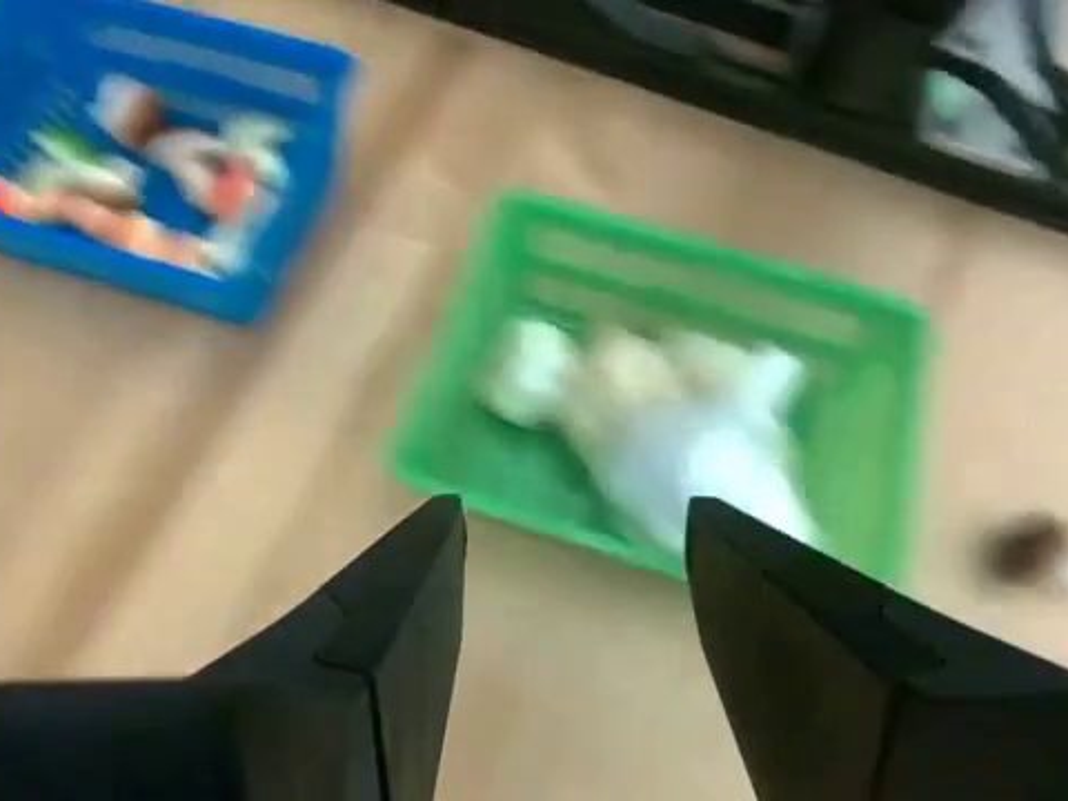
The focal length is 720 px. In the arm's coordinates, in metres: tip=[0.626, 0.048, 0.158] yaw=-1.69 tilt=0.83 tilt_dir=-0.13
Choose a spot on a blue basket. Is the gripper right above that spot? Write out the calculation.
Blue basket: pixel (16, 70)
Where the gripper would land: (533, 662)
Offset right in the picture ≈ -0.212 m
Offset up in the picture ≈ 0.224 m
Picture right, in the arm's axes = (cos(yaw), sin(yaw)) = (cos(-1.69), sin(-1.69)) = (-0.119, -0.993)
Picture up, in the arm's axes = (-sin(yaw), cos(yaw)) = (0.993, -0.119)
Move = offset right · picture right + offset up · picture up = -0.212 · (-0.119, -0.993) + 0.224 · (0.993, -0.119) = (0.248, 0.184) m
Goal = tip + move = (0.626, 0.048) + (0.248, 0.184) = (0.874, 0.232) m
Distance to move = √(0.248² + 0.184²) = 0.309 m
Lined up (within 0.02 m)? 0.309 ≥ 0.02, so no
